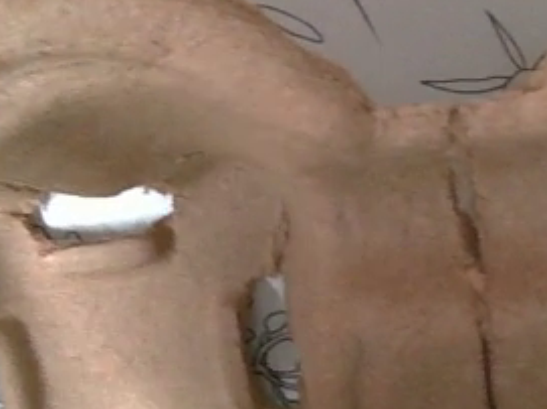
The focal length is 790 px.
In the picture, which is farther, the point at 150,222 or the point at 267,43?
the point at 150,222

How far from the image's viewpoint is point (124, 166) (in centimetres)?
10.2

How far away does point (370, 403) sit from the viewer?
8.1 centimetres

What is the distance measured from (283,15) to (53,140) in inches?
1.57

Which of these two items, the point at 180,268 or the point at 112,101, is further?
the point at 180,268

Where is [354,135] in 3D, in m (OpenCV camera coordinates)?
(0.008, -0.007, 0.078)

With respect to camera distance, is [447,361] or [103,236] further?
[103,236]

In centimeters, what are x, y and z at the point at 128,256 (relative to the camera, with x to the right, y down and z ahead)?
(-2.0, 0.7, 11.5)

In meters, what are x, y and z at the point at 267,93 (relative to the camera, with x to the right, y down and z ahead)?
(0.000, -0.011, 0.076)

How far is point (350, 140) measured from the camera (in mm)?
78

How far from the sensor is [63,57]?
77 millimetres

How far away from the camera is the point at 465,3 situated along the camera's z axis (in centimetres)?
10.7

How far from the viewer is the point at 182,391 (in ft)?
0.389

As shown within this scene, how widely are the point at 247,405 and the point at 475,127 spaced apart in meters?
0.060

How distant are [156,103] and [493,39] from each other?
0.051 meters

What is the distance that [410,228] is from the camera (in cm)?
7.9

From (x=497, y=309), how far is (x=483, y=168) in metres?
0.014

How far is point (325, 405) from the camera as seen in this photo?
84 mm

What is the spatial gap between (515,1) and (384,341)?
0.054m

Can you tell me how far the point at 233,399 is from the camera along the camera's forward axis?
0.385 ft
